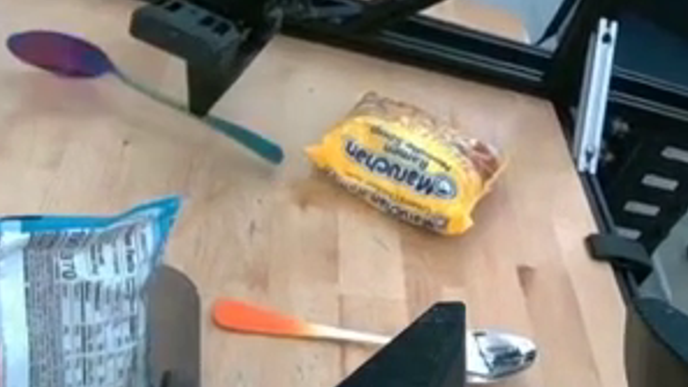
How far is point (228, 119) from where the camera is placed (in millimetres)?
605

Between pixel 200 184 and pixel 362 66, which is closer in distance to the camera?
pixel 200 184

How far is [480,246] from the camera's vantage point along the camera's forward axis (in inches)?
22.60

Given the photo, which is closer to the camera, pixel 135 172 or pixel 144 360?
pixel 144 360

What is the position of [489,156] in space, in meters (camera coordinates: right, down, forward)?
(0.120, -0.030, 0.605)

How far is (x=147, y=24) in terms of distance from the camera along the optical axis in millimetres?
451

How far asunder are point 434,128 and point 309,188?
12.0cm

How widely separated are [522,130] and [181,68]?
313 mm

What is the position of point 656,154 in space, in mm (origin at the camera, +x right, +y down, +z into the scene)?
(355, -45, 809)

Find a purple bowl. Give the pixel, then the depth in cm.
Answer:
[61,52], 60.3 cm

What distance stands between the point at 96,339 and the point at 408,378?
295mm

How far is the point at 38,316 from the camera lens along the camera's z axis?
1.087 feet

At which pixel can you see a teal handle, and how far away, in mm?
[239,133], 592 mm

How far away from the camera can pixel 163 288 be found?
1.216ft

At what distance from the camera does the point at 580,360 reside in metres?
0.513

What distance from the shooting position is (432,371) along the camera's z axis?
0.261ft

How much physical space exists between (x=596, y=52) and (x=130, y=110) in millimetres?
423

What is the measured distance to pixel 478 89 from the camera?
0.745 m

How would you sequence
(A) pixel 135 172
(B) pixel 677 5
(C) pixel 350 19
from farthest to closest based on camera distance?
(B) pixel 677 5 > (C) pixel 350 19 > (A) pixel 135 172
